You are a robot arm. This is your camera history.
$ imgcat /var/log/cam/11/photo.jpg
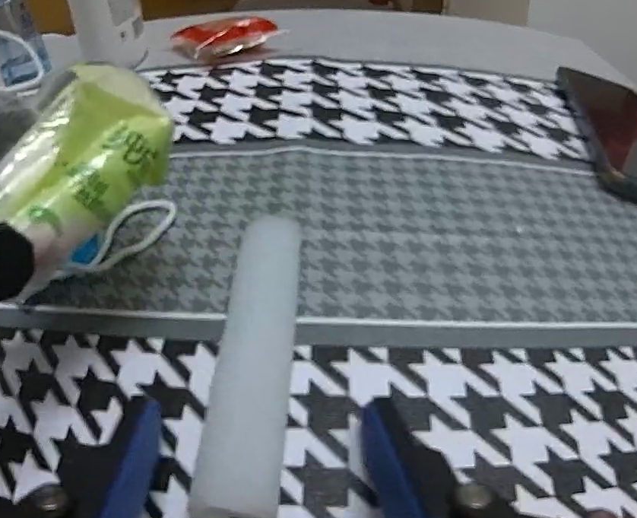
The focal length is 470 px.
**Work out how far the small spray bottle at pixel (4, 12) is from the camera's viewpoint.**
28.9 cm, roughly.

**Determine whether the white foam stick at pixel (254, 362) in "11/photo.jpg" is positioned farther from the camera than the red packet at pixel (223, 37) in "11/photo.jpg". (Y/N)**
N

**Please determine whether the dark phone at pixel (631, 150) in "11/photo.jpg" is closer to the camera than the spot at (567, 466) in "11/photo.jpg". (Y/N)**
N

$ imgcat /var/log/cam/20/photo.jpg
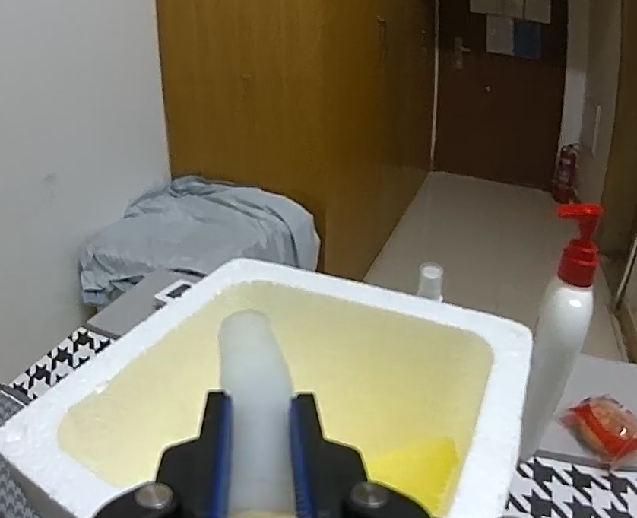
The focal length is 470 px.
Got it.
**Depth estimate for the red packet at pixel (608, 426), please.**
Close to 32.5 cm.

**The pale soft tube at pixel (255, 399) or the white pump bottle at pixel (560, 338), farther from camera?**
Probably the white pump bottle.

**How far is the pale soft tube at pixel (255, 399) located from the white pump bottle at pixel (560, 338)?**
Looks like 24.2 cm.

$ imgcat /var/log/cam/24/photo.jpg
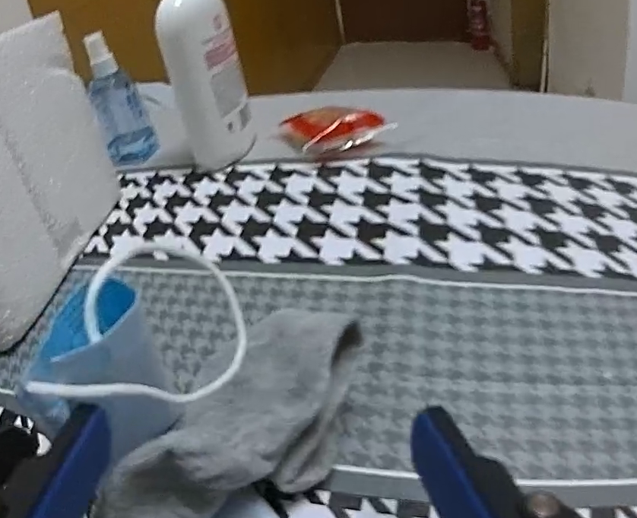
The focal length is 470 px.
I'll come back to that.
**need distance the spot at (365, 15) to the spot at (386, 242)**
375.6 cm or so.

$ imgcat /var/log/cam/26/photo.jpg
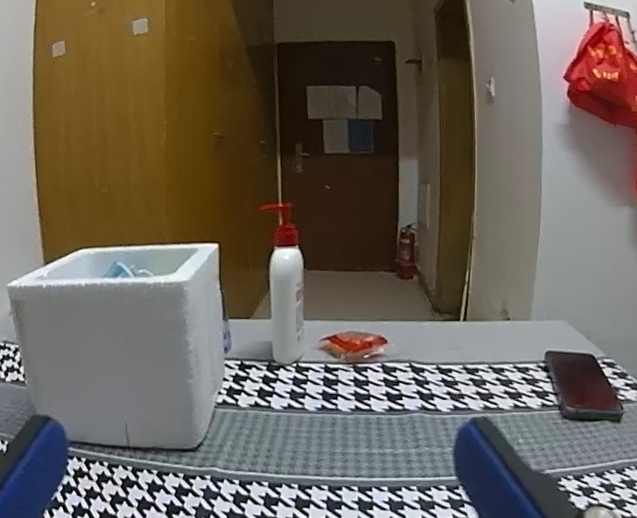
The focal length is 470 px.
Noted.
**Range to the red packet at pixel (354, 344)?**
59.6 cm or so.

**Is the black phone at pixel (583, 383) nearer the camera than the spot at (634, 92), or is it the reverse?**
Looks like the black phone at pixel (583, 383).

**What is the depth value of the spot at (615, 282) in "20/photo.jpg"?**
About 212.6 cm.

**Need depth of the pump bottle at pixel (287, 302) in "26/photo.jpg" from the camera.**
I'd say 56.9 cm.

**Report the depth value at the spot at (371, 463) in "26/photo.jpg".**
I'd estimate 38.0 cm.

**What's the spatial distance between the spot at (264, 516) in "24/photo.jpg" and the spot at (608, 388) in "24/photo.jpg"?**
That's roughly 15.0 cm.

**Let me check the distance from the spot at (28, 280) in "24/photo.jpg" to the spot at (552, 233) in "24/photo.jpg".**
30.8 cm or so.

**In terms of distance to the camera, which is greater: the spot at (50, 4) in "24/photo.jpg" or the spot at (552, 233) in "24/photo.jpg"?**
It would be the spot at (50, 4) in "24/photo.jpg".

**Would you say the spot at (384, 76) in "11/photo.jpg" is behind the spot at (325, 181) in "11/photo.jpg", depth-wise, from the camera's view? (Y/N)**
Y

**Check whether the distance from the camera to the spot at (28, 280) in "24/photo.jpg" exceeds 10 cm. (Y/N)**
Y

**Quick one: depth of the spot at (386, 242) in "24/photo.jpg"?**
Its depth is about 26.2 cm.

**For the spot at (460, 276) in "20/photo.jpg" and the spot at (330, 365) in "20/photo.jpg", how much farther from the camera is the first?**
It's 197.5 cm farther away.

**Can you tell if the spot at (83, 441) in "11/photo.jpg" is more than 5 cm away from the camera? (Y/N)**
Y

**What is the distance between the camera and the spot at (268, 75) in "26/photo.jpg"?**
Roughly 358.6 cm.

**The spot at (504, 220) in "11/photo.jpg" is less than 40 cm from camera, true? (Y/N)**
Y

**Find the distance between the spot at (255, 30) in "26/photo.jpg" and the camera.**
The depth is 305.6 cm.

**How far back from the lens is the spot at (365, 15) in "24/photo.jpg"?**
Its depth is about 343.3 cm.

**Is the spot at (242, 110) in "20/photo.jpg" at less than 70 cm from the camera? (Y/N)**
N

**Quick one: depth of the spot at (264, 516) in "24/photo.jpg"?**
I'd estimate 13.3 cm.

